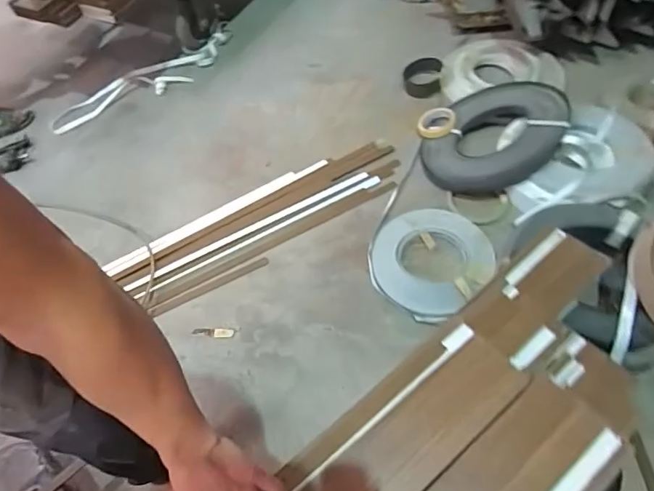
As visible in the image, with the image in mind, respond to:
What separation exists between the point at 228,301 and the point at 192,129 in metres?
0.62

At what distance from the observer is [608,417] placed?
0.58 m

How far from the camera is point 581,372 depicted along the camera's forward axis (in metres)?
0.68

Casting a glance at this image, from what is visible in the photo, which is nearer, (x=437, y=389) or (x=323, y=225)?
(x=437, y=389)

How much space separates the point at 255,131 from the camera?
1.38 m

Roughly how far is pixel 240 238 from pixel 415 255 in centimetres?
43.7

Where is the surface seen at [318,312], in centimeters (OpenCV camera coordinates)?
(-2.0, 15.5, 104.7)

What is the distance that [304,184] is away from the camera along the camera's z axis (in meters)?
1.23

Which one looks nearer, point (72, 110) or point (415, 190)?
point (415, 190)

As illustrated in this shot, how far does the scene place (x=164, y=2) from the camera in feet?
5.41

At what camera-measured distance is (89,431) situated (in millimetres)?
600

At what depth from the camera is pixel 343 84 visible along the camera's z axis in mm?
1423

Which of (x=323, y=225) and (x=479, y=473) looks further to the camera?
(x=323, y=225)

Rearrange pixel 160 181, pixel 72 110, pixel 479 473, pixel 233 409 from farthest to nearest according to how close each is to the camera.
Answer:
1. pixel 72 110
2. pixel 160 181
3. pixel 233 409
4. pixel 479 473

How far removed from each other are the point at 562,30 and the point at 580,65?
5.03 inches

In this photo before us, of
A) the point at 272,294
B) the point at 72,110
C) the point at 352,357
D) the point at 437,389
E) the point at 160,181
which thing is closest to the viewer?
the point at 437,389

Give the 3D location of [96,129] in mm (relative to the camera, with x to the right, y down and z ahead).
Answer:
(-732, -369, 1424)

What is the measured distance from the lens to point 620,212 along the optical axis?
0.94 meters

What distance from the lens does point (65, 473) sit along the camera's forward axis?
801 mm

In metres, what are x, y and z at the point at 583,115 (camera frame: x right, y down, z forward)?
(0.665, -0.338, 1.208)

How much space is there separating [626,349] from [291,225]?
0.75m

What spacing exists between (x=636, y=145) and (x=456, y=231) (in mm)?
482

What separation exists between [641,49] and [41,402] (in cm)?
176.0
